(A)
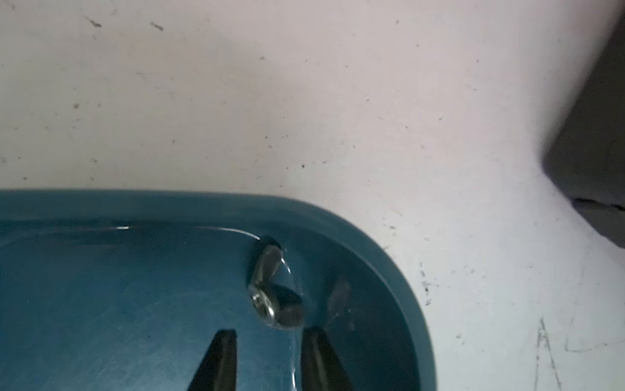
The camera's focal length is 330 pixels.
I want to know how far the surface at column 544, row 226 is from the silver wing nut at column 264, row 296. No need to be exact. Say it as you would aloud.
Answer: sixteen centimetres
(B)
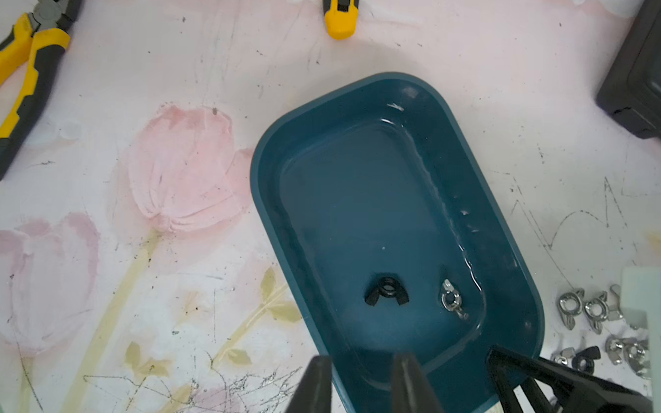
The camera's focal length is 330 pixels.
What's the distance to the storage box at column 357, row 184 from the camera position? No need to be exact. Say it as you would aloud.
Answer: thirty-one centimetres
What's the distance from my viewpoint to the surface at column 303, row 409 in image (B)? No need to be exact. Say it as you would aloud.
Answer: eight centimetres
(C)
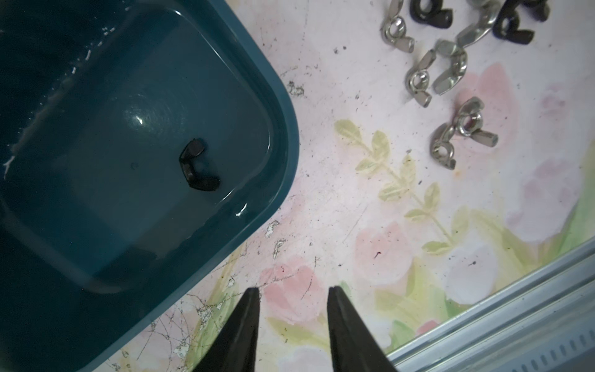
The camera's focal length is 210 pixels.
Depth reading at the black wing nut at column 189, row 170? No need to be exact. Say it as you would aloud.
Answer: sixteen centimetres
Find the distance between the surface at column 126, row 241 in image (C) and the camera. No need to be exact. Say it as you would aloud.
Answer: eighteen centimetres
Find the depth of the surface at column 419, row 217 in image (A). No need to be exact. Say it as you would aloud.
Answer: seventeen centimetres
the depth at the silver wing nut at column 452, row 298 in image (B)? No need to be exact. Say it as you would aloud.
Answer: thirty-one centimetres
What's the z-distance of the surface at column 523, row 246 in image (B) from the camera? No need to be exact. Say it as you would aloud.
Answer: thirty-two centimetres
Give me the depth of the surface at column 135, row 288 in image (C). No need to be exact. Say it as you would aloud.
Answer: nineteen centimetres
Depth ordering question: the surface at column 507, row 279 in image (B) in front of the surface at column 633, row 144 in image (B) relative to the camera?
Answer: yes
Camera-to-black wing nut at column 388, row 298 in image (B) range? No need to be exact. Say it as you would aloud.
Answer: thirty centimetres
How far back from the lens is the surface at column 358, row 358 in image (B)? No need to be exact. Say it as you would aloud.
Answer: thirty centimetres
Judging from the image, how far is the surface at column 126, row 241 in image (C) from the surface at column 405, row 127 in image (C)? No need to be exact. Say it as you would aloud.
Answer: twenty-five centimetres
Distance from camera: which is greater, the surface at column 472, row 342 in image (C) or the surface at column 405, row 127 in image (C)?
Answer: the surface at column 472, row 342 in image (C)
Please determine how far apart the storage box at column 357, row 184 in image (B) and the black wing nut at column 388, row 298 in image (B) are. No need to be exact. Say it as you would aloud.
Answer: ten centimetres
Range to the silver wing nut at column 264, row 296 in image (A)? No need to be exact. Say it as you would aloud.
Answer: thirteen centimetres
